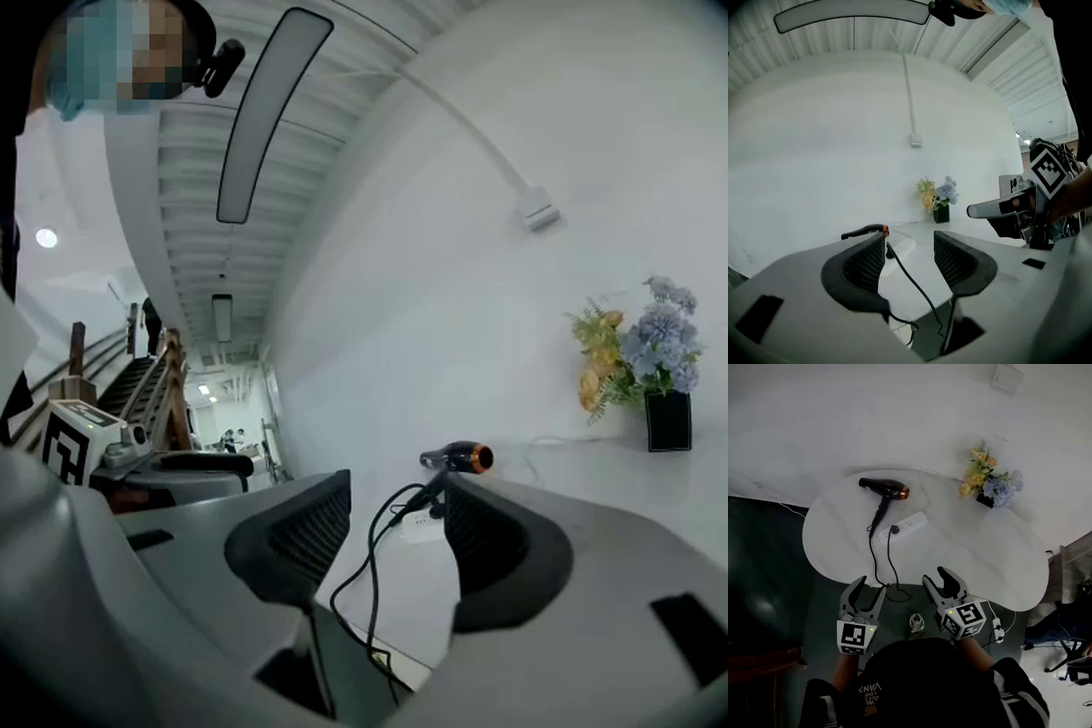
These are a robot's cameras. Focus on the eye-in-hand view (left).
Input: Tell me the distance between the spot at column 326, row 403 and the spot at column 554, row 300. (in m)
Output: about 1.525 meters
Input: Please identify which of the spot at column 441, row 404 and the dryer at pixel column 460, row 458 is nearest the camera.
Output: the dryer at pixel column 460, row 458
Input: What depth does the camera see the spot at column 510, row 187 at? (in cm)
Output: about 42.7 centimeters
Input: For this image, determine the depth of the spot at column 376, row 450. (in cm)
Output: about 113.6 centimeters
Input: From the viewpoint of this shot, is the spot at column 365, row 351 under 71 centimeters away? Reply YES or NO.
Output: NO
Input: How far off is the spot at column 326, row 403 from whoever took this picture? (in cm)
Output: about 164.1 centimeters
